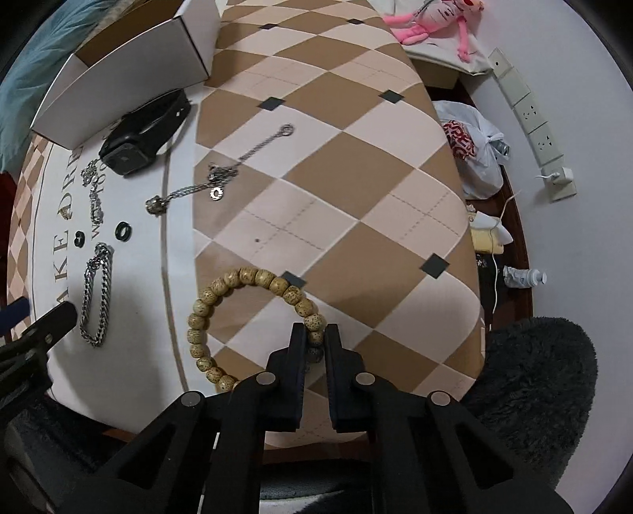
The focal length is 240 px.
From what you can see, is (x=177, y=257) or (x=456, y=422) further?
(x=177, y=257)

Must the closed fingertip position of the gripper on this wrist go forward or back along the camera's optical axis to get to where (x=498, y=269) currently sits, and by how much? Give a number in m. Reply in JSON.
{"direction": "forward", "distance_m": 0.404}

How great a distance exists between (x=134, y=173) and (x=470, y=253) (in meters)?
0.230

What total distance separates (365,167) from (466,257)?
8.0 cm

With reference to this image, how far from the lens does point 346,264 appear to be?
4.96 inches

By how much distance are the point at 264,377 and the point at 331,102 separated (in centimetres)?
15.8

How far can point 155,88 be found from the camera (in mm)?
123

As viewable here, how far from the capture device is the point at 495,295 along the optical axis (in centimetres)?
53.0

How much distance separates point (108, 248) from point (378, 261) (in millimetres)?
179

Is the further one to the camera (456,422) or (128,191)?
(128,191)

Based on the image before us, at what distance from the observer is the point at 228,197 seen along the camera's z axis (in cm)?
12.8

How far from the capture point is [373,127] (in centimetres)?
13.0

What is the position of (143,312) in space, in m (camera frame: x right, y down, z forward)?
(-0.108, 0.027, 0.124)

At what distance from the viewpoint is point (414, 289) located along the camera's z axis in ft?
0.411

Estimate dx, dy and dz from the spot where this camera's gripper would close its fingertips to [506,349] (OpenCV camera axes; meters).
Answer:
(0.159, 0.030, 0.019)

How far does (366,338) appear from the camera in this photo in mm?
124

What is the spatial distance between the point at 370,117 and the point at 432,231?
81 millimetres

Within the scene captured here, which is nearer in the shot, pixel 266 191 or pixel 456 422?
pixel 456 422

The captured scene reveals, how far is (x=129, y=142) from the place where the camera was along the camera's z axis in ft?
0.341

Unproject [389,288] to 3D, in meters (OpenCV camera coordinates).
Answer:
(0.039, 0.011, 0.125)

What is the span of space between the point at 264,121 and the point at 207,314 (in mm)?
120

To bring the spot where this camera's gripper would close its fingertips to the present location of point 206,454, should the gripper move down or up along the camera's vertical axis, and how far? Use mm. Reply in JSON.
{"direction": "down", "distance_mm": 21}

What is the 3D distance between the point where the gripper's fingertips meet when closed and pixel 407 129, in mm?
138

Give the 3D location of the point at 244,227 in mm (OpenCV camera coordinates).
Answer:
(-38, -23, 127)

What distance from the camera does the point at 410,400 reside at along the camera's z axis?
69 mm
